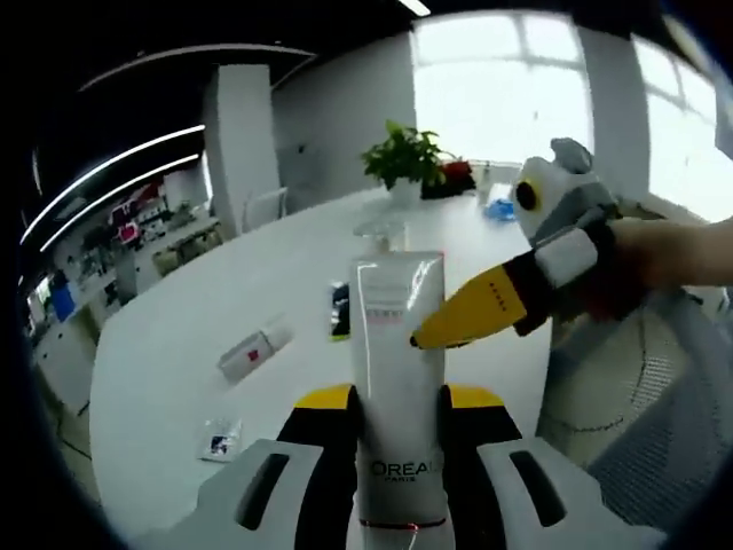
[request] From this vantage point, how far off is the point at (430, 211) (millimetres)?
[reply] 897 millimetres.
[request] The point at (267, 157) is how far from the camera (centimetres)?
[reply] 224.8 centimetres.
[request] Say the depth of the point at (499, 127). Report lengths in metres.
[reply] 1.699 metres.
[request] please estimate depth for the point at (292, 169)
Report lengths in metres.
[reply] 2.901 metres.
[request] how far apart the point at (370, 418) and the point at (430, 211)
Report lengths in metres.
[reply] 0.883 metres.
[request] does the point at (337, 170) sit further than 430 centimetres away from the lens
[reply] No.
